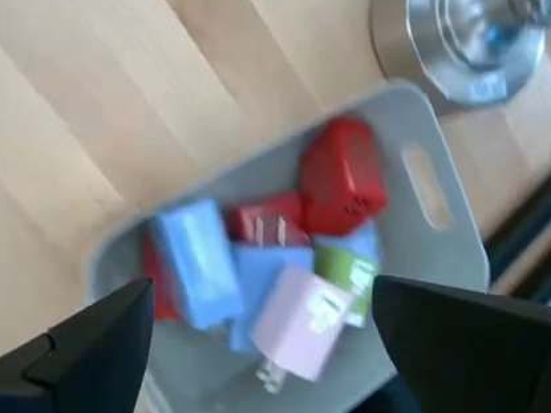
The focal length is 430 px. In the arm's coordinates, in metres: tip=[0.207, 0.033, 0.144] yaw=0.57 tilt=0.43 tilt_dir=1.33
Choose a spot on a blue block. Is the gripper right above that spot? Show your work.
Blue block: at (186, 227)
Spot straight below the gripper: (185, 248)
Gap right in the picture ≈ 0.001 m
Gap up in the picture ≈ 0.010 m
Picture right, in the arm's axes = (cos(yaw), sin(yaw)) = (cos(0.57), sin(0.57)) = (0.842, 0.540)
Picture up, in the arm's axes = (-sin(yaw), cos(yaw)) = (-0.540, 0.842)
Move = gap right × picture right + gap up × picture up = 0.001 × (0.842, 0.540) + 0.010 × (-0.540, 0.842) = (-0.005, 0.009) m
Goal = tip + move = (0.207, 0.033) + (-0.005, 0.009) = (0.202, 0.042) m
Length of the move = √((-0.005)² + 0.009²) = 0.010 m
Lined up (within 0.02 m)? 0.010 < 0.02, so yes
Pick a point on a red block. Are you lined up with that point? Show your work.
Red block: at (343, 190)
Spot straight below the gripper: (185, 248)
Gap right in the picture ≈ 0.090 m
Gap up in the picture ≈ 0.027 m
Picture right, in the arm's axes = (cos(yaw), sin(yaw)) = (cos(0.57), sin(0.57)) = (0.842, 0.540)
Picture up, in the arm's axes = (-sin(yaw), cos(yaw)) = (-0.540, 0.842)
Move = gap right × picture right + gap up × picture up = 0.090 × (0.842, 0.540) + 0.027 × (-0.540, 0.842) = (0.061, 0.071) m
Goal = tip + move = (0.207, 0.033) + (0.061, 0.071) = (0.268, 0.104) m
Length of the move = √(0.061² + 0.071²) = 0.094 m
Lined up (within 0.02 m)? 0.094 ≥ 0.02, so no
